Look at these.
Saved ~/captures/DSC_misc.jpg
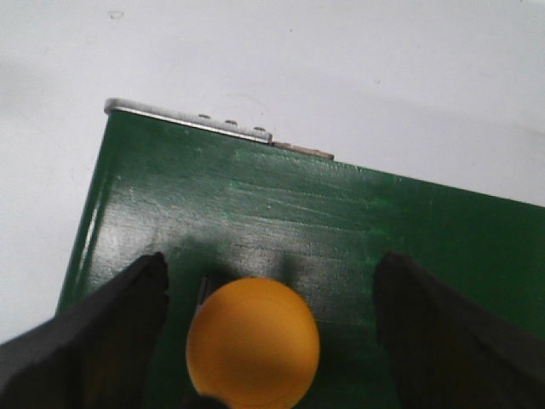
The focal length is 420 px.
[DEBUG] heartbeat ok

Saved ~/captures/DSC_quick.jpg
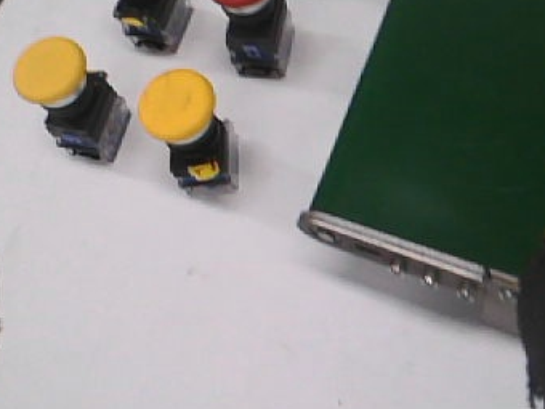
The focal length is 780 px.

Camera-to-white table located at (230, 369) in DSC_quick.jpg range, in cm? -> Approx. 39.6 centimeters.
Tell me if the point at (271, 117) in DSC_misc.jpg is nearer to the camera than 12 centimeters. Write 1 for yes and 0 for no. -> 0
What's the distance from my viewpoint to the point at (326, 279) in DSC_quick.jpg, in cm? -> Approx. 40.3 centimeters.
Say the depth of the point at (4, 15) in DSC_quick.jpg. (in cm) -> Approx. 50.7 centimeters.
